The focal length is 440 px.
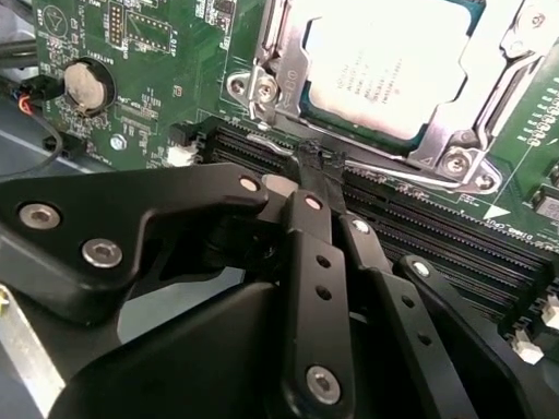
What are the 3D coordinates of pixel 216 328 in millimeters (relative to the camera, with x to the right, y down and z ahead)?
(-11, 20, 73)

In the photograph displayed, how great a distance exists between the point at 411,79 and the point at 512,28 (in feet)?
0.097

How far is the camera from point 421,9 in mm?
120

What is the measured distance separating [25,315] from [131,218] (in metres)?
0.024

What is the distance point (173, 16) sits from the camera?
15.6 cm

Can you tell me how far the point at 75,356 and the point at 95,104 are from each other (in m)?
0.145

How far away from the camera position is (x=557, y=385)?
17.0 centimetres

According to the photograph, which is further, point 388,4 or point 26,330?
point 388,4

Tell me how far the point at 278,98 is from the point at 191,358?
0.106 meters

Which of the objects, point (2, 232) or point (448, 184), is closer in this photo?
point (2, 232)

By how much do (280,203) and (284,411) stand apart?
2.60 inches

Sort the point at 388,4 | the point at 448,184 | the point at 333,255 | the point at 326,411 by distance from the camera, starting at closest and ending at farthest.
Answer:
the point at 326,411
the point at 333,255
the point at 388,4
the point at 448,184

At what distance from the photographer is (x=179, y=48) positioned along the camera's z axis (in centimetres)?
16.2

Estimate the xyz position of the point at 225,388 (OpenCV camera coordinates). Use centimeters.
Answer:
(-0.8, 2.6, 6.4)

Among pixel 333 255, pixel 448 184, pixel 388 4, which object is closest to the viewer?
pixel 333 255

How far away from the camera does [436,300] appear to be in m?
0.108

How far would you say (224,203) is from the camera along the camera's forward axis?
101 millimetres

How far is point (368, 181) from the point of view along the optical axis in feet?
0.530

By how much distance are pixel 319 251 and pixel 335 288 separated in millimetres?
12

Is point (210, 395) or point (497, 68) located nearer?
point (210, 395)

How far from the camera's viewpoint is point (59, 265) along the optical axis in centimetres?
6.6

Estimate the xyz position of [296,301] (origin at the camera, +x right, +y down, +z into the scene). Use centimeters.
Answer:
(0.3, 1.7, 7.8)

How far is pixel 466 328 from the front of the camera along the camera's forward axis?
101mm
